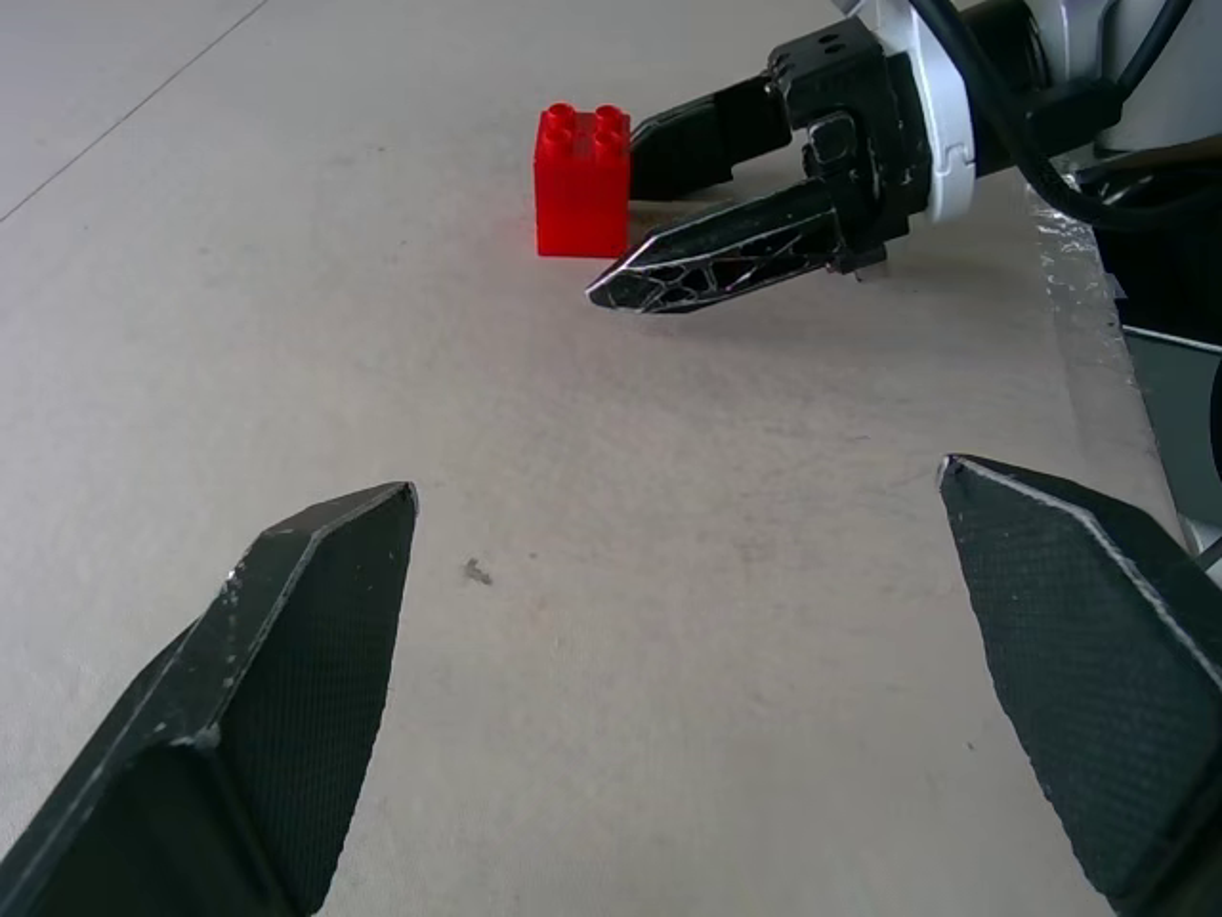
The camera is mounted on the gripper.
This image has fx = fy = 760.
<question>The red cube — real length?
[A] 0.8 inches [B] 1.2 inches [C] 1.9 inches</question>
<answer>[C]</answer>
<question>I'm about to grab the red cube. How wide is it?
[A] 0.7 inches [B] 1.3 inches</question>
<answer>[B]</answer>
